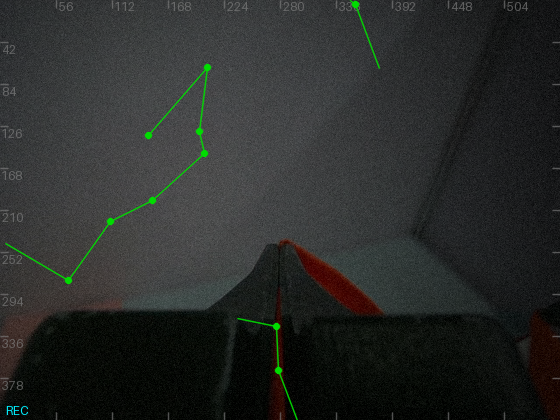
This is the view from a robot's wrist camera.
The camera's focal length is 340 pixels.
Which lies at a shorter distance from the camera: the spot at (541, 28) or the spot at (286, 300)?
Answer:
the spot at (286, 300)
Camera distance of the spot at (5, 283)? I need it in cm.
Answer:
65.3 cm
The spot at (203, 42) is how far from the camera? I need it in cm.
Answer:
54.8 cm
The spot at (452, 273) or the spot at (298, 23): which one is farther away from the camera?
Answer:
the spot at (452, 273)
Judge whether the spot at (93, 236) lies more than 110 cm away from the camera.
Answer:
no
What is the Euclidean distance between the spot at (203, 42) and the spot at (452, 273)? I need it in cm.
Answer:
83.4 cm
